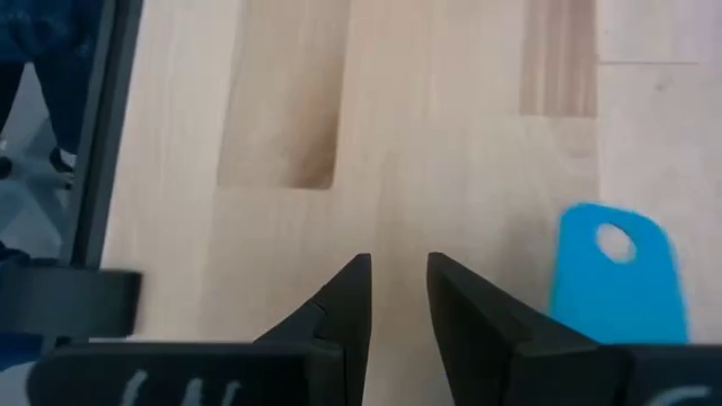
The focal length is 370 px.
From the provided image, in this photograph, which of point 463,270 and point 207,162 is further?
point 207,162

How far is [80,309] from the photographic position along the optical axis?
0.435ft

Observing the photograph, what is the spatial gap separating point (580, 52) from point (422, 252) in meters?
0.094

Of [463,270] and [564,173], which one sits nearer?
[463,270]

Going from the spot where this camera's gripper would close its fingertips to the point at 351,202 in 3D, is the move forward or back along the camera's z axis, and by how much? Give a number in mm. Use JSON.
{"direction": "forward", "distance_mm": 26}

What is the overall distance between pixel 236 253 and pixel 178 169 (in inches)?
1.65

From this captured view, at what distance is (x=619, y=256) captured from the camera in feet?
0.395

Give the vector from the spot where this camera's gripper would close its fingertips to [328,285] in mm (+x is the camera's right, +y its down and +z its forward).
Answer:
(-18, 0, -27)

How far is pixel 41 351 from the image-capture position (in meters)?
0.136

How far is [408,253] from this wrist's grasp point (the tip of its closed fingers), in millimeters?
22

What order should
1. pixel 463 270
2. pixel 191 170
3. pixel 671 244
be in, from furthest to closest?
1. pixel 191 170
2. pixel 671 244
3. pixel 463 270

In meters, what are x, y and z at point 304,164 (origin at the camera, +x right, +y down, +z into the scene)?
(-0.022, -0.015, 0.139)

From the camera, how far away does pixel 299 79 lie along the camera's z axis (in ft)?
0.475

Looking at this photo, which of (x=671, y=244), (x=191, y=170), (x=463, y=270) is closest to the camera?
(x=463, y=270)

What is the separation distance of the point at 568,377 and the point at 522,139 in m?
0.104

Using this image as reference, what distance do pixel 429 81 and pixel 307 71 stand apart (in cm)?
4.8

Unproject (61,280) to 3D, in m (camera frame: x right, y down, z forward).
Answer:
(-0.112, 0.028, 0.134)

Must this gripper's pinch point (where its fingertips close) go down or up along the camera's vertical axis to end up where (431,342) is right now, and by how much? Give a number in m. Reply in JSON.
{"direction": "down", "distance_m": 0.029}

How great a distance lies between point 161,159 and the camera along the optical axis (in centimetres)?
14.6

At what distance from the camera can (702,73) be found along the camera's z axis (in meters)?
0.128

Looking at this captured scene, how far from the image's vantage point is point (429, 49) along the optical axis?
14.1 cm

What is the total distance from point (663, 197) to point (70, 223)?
22.2 centimetres

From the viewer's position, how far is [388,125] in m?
0.138

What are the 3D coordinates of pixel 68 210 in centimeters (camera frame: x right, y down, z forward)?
(-12.0, 0.2, 14.7)

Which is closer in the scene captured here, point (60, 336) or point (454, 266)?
point (454, 266)

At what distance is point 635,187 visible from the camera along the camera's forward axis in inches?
4.91

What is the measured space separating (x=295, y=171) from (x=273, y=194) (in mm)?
12
